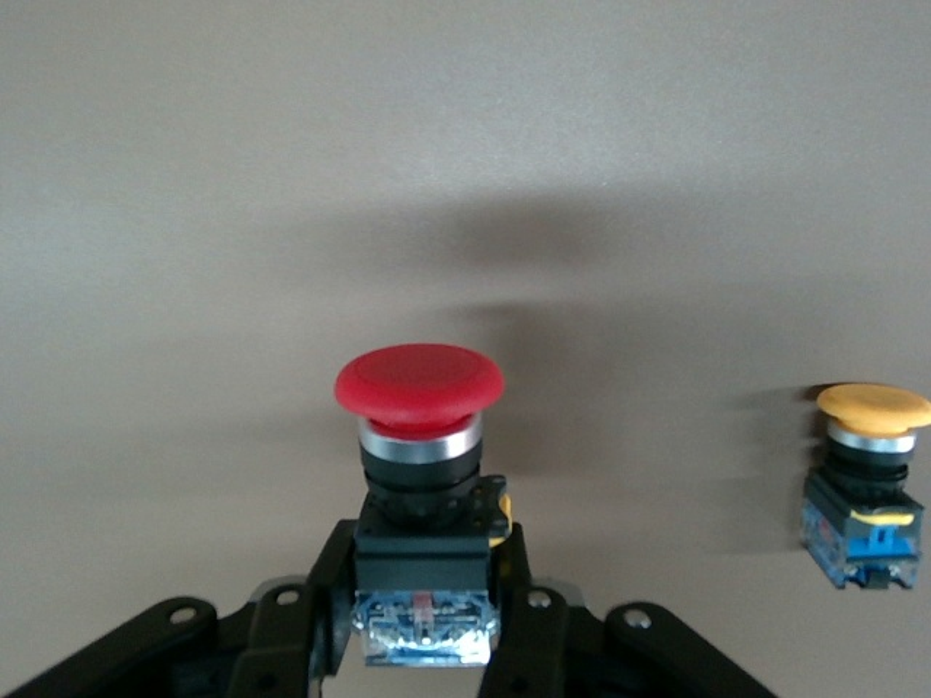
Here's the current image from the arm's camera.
Tell me how wide the red-capped button near <418, 391> is. Tell me briefly. -> I'd put it at 0.039 metres.
Which is the closer of the two, the orange-yellow-capped button near <874, 410> or the red-capped button near <418, 391>? Tell me briefly. -> The red-capped button, by the look of it.
The red-capped button near <418, 391> to the orange-yellow-capped button near <874, 410>, how far? Tell me briefly. -> Somewhere around 0.193 metres.
